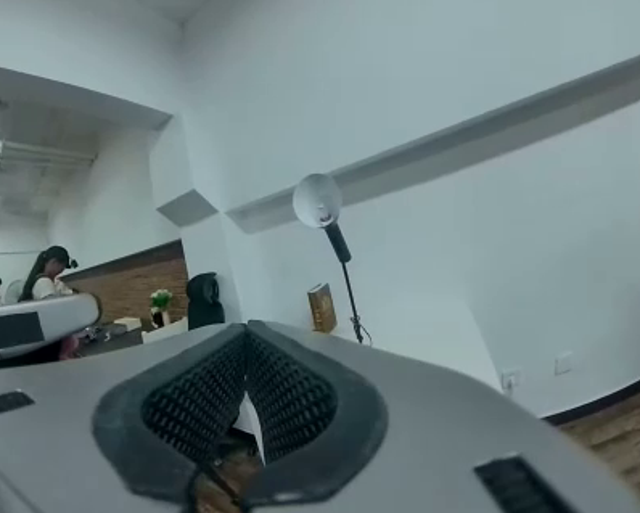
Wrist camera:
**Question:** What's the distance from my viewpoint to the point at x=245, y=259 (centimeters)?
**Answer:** 138.2

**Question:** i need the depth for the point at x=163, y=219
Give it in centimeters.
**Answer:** 160.9

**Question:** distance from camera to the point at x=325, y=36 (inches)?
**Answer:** 35.5

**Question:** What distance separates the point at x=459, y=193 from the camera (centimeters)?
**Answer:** 101.8

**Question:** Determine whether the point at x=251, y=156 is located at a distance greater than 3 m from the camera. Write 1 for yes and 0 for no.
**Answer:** 0

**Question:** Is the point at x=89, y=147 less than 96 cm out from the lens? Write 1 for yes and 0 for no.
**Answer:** 0

